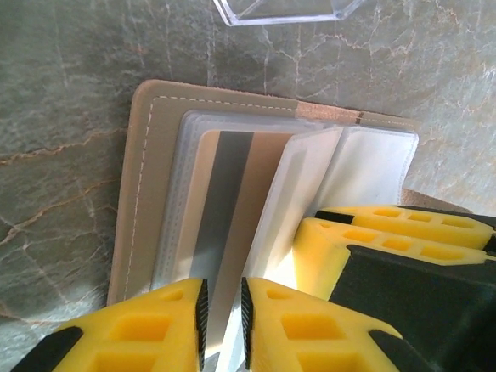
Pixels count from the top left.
the card holder near (141, 194) sideways distance from gripper	2.2 cm to the left
forward distance from the gripper tips along the tool axis to the card holder near (141, 194)	0.5 cm
the card holder near (141, 194) vertical alignment error from the gripper's centerline, hand camera	2.9 cm up
